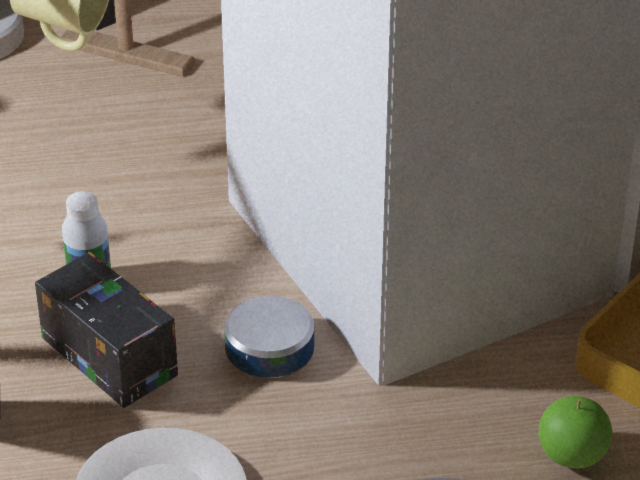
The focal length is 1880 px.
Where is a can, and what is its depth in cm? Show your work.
Location: (269, 336)
Edge pixels: (225, 337), (313, 337)
Size in the image = 313 − 225 = 88 px
Actual size ≈ 8.2 cm
Depth = focal length × actual size ÷ size in the image = 1880 × 8.2 ÷ 88 = 175.2 cm
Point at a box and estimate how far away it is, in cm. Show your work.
Location: (107, 329)
Edge pixels: (46, 275), (169, 380)
Size in the image = √((169 − 46)² + (380 − 275)²) = 162 px
Actual size ≈ 15.2 cm
Depth = focal length × actual size ÷ size in the image = 1880 × 15.2 ÷ 162 = 176.4 cm
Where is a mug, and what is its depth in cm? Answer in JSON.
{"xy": [65, 17], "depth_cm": 187.1}
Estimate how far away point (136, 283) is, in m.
1.87
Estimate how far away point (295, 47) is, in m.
1.68
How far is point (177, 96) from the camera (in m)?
2.11
